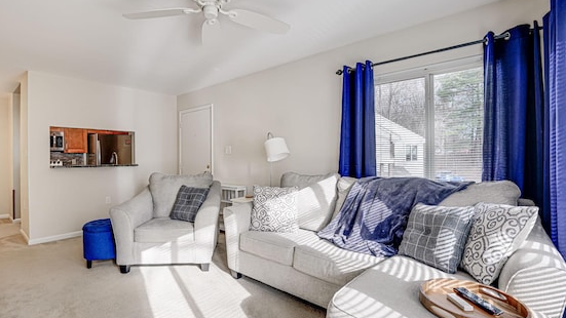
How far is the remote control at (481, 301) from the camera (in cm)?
124.9
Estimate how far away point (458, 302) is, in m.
1.254
